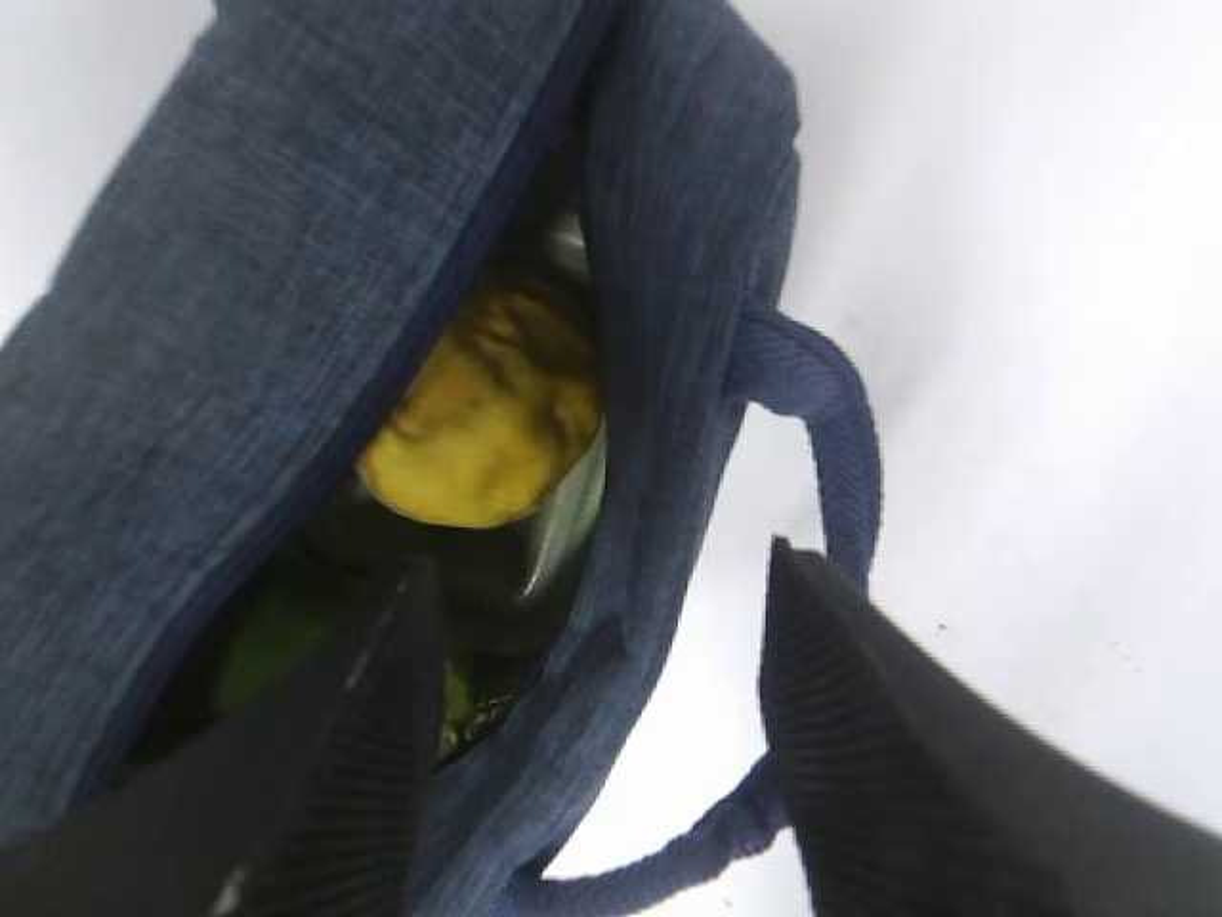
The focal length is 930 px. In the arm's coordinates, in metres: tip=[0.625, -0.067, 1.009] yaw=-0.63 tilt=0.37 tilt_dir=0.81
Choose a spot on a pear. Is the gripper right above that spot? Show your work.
Pear: pixel (487, 430)
Where the gripper would land: (564, 461)
Gap right in the image ≈ -0.020 m
Gap up in the image ≈ 0.019 m
Image right, in the arm's axes = (cos(yaw), sin(yaw)) = (cos(-0.63), sin(-0.63)) = (0.808, -0.589)
Image up, in the arm's axes = (-sin(yaw), cos(yaw)) = (0.589, 0.808)
Move = gap right × image right + gap up × image up = -0.020 × (0.808, -0.589) + 0.019 × (0.589, 0.808) = (-0.005, 0.027) m
New position = tip + move = (0.625, -0.067) + (-0.005, 0.027) = (0.620, -0.040) m
Length of the move = √((-0.005)² + 0.027²) = 0.027 m
Lined up (within 0.02 m)? 0.027 ≥ 0.02, so no
